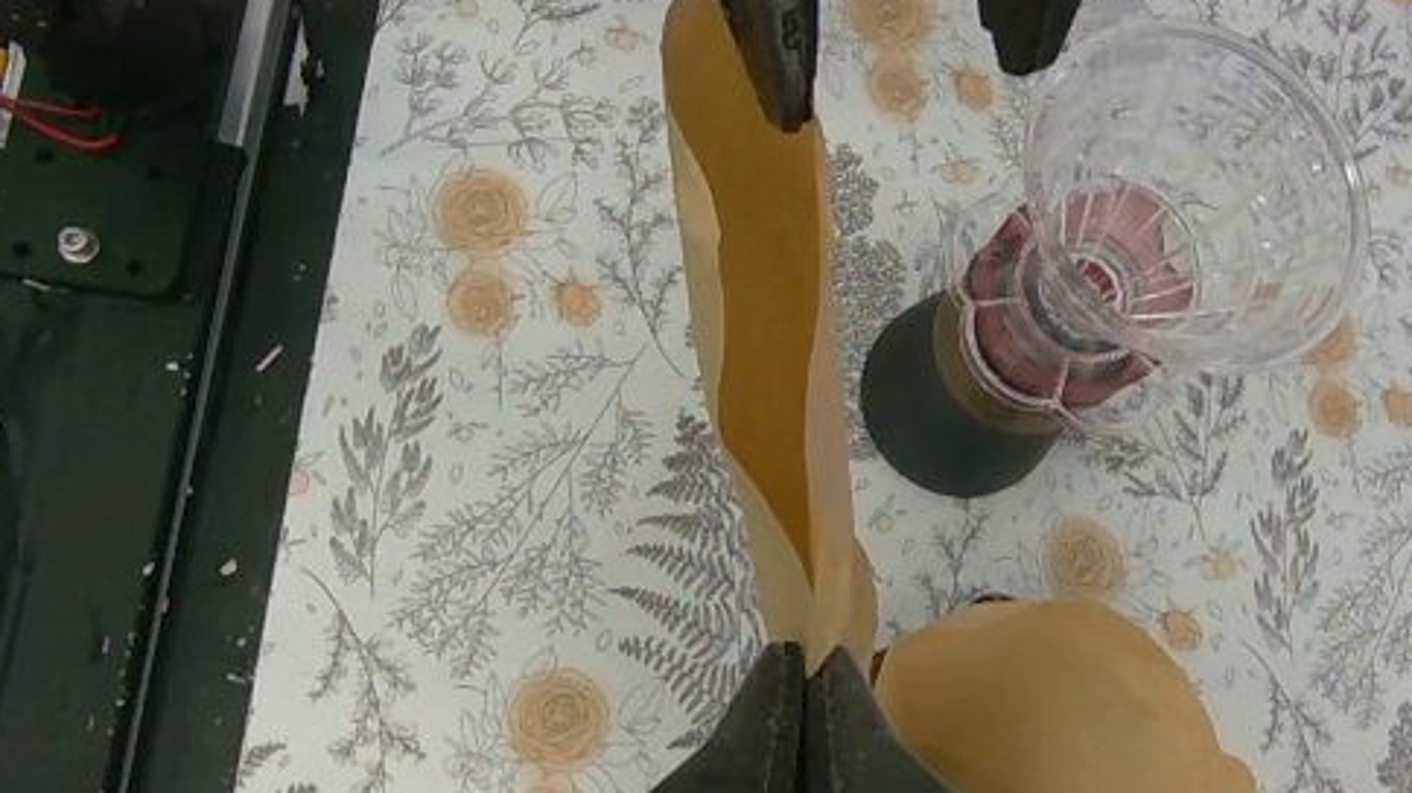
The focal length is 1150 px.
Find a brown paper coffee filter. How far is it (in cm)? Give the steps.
Position in the image: (748, 179)
Endpoints: (697, 334), (833, 319)
Span in the image = √((833 - 697)² + (334 - 319)²) = 137 px
True span ≈ 1.7 cm
Depth = focal length · true span / span in the image = 1150 · 1.7 / 137 = 14.3 cm
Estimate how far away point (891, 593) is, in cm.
49.1
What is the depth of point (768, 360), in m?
0.135
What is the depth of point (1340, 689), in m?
0.531
